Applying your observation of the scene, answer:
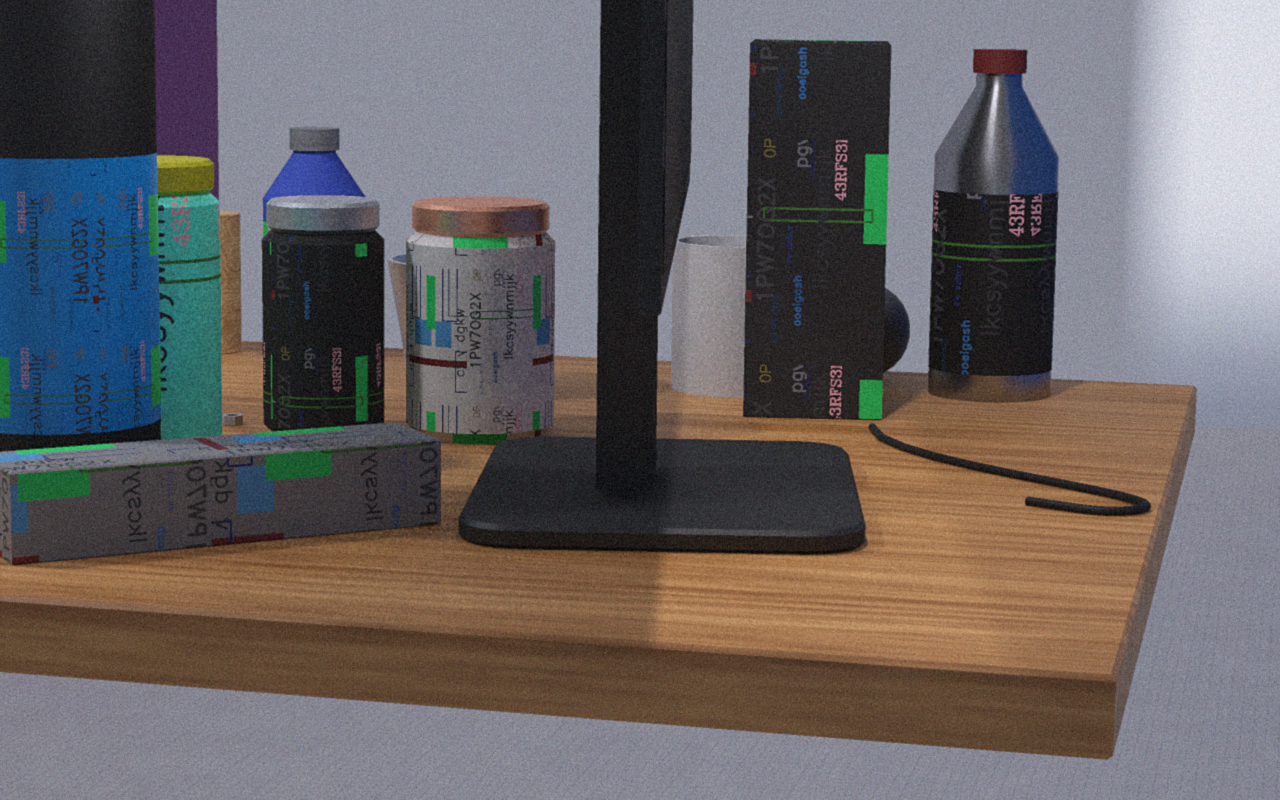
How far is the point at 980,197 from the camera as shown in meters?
1.49

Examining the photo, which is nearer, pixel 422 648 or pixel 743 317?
pixel 422 648

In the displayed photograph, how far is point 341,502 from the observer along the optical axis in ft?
3.69

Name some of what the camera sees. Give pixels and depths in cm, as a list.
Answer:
- box (816, 228): 142.1 cm

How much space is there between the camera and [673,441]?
1.30 metres

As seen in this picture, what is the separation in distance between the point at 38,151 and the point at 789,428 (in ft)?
1.50

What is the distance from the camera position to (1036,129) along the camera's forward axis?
149.4cm

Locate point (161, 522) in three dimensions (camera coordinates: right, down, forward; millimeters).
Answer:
(-193, 49, 1086)

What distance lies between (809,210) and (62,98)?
1.492ft

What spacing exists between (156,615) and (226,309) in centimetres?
67.4

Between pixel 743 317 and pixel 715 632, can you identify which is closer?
pixel 715 632

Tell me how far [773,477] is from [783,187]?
0.25 metres

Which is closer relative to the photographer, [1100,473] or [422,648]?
[422,648]

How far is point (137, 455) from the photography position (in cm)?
109.3

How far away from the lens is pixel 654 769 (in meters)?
3.21

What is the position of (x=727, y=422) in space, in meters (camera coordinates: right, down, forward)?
(0.046, 0.012, 1.422)

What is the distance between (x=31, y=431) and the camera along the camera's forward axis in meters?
1.12

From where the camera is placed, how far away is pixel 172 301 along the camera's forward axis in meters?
1.23
